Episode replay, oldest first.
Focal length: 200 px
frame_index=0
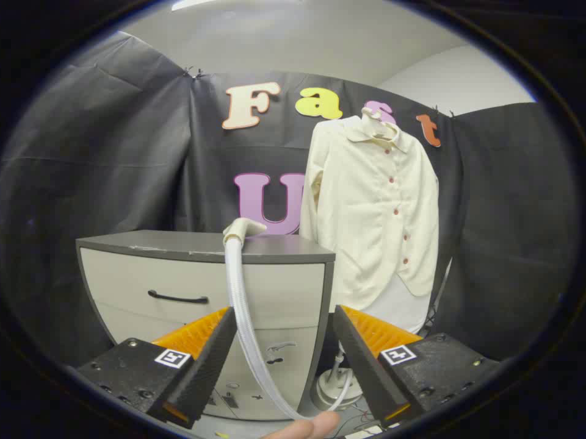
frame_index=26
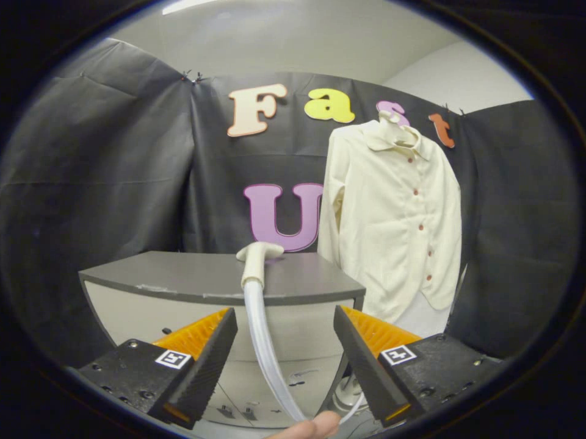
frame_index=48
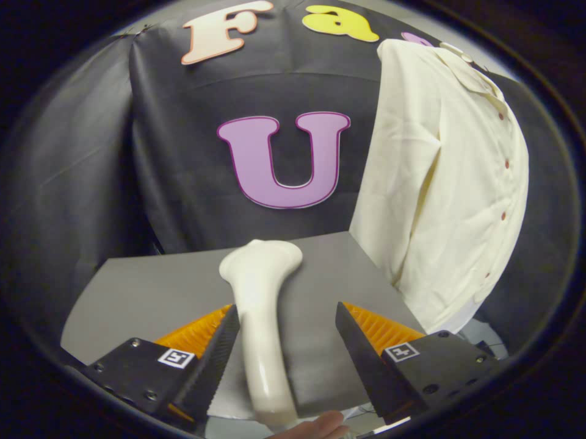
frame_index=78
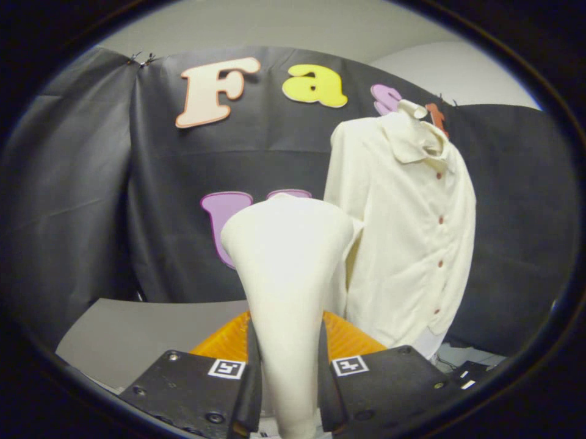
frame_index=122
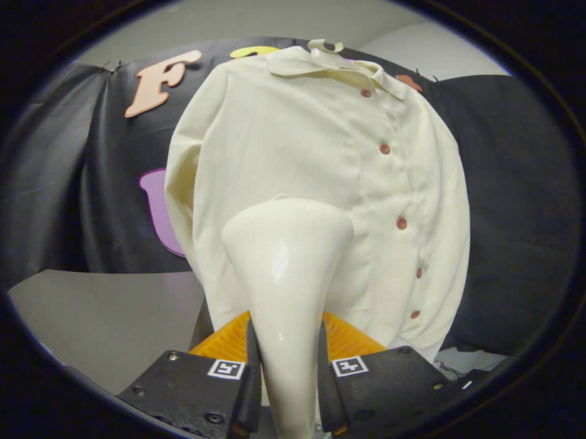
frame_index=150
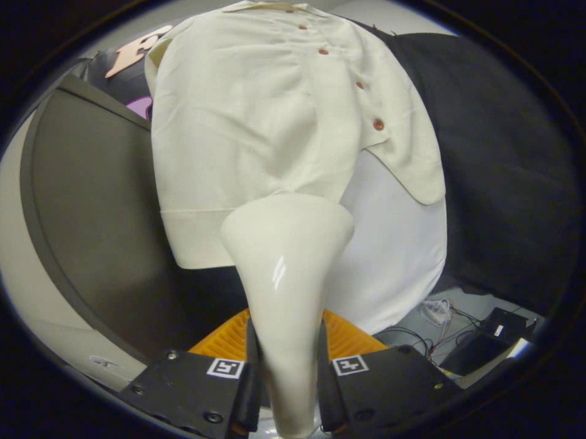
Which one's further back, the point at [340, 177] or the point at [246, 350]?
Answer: the point at [340, 177]
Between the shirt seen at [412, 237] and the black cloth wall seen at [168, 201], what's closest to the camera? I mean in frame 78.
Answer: the shirt
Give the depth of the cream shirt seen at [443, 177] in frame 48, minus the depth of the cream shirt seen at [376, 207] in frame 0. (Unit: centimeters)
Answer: -32.3 cm
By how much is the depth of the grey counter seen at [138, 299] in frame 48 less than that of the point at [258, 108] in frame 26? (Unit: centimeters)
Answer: 49.8 cm
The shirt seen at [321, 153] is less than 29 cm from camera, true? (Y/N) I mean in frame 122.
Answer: Y
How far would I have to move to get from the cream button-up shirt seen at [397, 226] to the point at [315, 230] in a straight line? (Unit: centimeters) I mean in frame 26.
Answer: 36.7 cm
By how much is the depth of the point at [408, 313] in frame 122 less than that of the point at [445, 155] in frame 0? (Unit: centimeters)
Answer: 68.4 cm
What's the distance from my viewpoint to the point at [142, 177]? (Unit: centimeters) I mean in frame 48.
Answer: 36.6 cm
